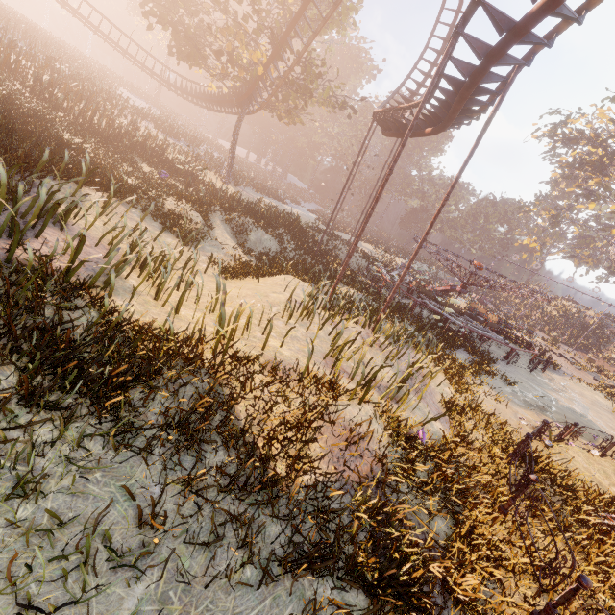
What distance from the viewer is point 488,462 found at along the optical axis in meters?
8.20

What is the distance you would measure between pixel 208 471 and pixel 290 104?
37.5 meters

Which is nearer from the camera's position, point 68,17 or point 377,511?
point 377,511

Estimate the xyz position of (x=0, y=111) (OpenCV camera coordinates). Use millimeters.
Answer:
(-10039, -6394, 10055)

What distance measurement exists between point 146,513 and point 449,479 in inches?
224

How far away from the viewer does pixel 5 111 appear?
1134 cm

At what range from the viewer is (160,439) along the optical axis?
411 cm

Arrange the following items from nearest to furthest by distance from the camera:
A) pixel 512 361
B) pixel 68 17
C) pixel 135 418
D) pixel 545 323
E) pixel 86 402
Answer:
pixel 86 402, pixel 135 418, pixel 512 361, pixel 545 323, pixel 68 17

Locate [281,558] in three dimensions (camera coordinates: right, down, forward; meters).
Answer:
(-0.27, 2.61, 3.20)

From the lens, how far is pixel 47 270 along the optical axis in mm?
5055

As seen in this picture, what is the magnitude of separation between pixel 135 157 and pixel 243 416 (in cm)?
1839

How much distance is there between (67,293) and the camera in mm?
5047

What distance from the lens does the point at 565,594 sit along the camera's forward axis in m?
4.44

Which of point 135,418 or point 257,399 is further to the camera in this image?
point 257,399

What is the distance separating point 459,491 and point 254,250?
45.9 ft

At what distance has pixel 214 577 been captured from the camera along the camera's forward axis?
2.91 meters

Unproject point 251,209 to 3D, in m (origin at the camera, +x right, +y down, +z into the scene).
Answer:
(-3.91, -6.79, 21.41)

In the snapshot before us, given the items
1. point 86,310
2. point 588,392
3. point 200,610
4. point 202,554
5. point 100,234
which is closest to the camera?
point 200,610

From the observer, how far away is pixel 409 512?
16.9 feet

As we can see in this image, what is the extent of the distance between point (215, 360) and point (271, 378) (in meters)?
1.07

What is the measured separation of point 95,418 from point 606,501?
12.1 meters

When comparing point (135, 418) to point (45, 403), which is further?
point (135, 418)

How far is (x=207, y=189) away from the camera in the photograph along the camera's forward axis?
20578mm
